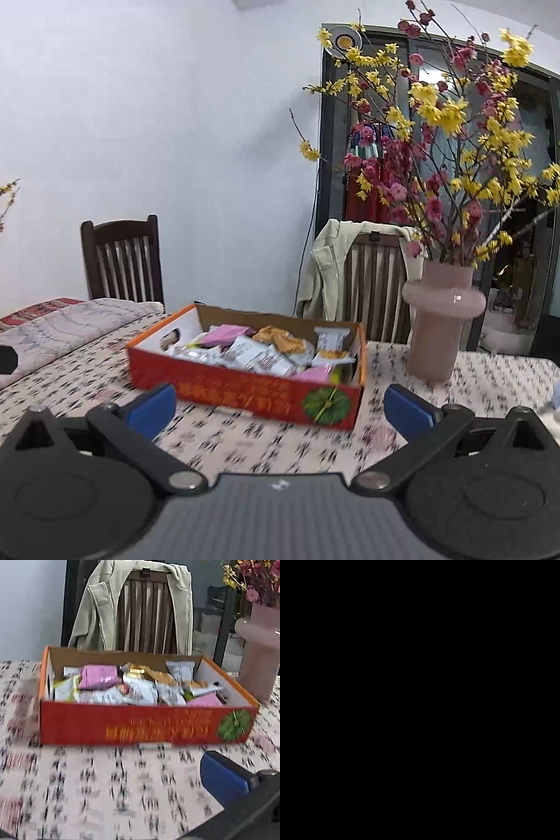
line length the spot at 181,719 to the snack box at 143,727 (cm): 5.3
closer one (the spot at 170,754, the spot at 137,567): spot at 170,754
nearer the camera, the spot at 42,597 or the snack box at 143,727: snack box at 143,727
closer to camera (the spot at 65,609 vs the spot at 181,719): spot at 181,719
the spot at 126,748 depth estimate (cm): 43.3
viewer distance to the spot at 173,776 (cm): 39.3
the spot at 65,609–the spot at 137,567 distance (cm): 67.9
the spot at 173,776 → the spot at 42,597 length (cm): 161.9
